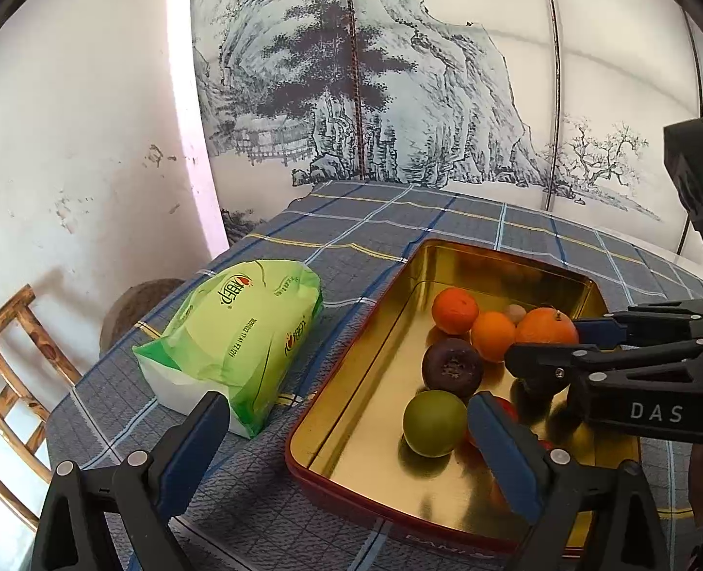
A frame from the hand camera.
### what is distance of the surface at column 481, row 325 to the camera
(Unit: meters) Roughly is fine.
About 0.20 m.

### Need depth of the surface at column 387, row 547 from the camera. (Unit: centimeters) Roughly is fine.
About 10 cm.

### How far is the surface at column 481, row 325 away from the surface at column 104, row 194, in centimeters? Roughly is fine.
About 89 cm.

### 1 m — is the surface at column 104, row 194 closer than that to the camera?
Yes.

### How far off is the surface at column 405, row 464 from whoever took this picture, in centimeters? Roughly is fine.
About 15 cm.

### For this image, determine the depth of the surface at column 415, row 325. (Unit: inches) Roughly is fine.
About 10 in.

